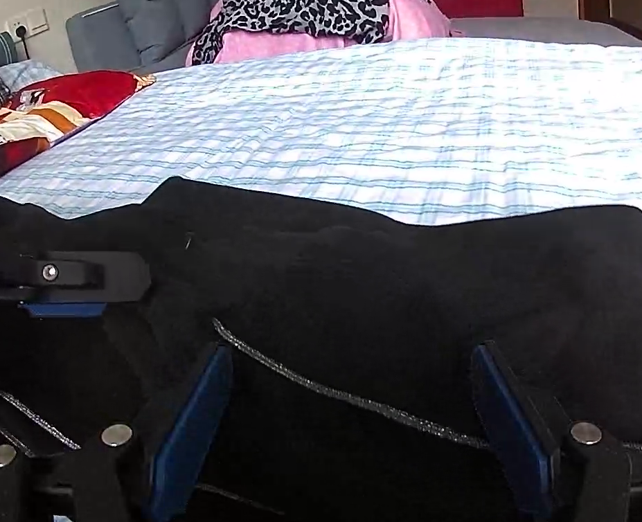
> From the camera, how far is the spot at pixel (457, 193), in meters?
about 0.292 m
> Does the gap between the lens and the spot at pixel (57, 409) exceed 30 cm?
no
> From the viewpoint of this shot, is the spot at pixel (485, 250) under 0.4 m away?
yes
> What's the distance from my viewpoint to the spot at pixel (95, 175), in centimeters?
about 45.9 cm
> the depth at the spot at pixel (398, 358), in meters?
about 0.141 m
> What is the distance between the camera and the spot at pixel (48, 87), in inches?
about 29.0 in
